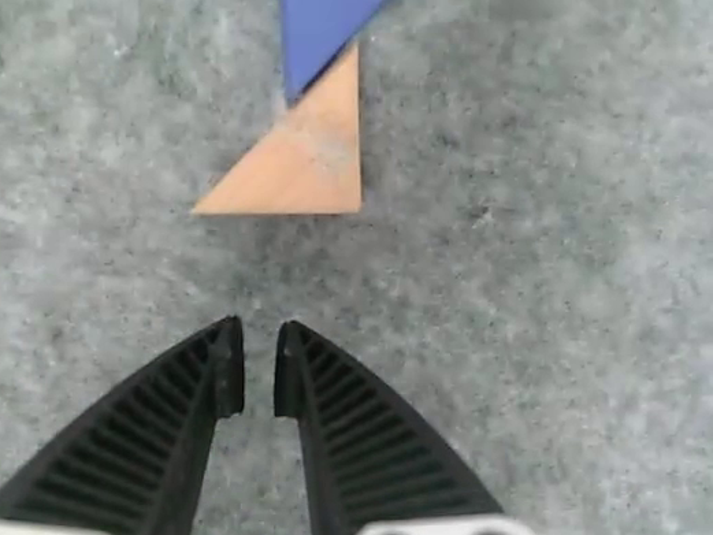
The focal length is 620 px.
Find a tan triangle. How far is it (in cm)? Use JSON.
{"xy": [303, 164], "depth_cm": 12.6}
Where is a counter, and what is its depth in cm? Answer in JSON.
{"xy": [3, 118], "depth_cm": 12.7}
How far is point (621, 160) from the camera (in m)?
0.143
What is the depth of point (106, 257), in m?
0.132
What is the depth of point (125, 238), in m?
0.132
